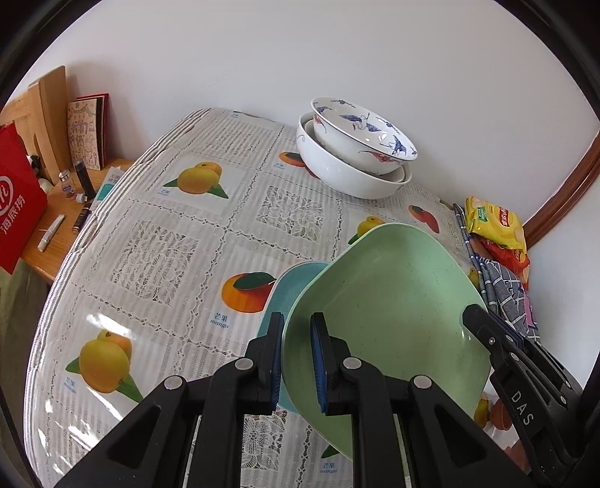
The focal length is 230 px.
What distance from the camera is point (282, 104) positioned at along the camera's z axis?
373mm

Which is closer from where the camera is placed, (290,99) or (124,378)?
(124,378)

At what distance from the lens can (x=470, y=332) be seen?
0.438ft

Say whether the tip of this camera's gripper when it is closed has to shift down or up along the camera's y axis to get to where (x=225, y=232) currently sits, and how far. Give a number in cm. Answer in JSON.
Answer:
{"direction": "up", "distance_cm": 6.5}

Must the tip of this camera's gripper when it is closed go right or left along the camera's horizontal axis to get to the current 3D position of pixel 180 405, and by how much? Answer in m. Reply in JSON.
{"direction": "left", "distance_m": 0.036}

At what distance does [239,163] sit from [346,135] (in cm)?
15.3

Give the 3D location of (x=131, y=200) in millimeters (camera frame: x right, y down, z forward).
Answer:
(-200, -74, 220)

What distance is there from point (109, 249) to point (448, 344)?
1.060ft

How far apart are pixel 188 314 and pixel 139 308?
0.049m

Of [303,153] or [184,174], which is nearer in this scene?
[184,174]

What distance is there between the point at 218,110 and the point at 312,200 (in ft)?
0.935

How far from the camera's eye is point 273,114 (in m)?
0.391

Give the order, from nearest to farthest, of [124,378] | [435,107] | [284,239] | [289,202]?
1. [124,378]
2. [284,239]
3. [289,202]
4. [435,107]

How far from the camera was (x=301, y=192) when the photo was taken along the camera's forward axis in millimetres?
308

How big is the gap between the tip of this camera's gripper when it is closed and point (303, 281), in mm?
89

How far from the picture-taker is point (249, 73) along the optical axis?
12.62 inches

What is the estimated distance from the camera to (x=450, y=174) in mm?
430

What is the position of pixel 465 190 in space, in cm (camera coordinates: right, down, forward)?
(43.4, -18.0, 45.2)

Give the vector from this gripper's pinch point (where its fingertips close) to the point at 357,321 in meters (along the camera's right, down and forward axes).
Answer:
(0.038, 0.001, 0.003)

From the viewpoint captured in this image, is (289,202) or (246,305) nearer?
(246,305)

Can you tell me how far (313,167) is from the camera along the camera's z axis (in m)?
0.297

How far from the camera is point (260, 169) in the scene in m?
0.307

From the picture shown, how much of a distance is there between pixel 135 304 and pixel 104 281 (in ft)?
0.150

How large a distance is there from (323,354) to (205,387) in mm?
45

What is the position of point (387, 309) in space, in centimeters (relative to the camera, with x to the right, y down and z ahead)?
(6.0, 3.1, 14.1)

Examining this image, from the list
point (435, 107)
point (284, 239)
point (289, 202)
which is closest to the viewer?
point (284, 239)

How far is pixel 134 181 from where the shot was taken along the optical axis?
235mm
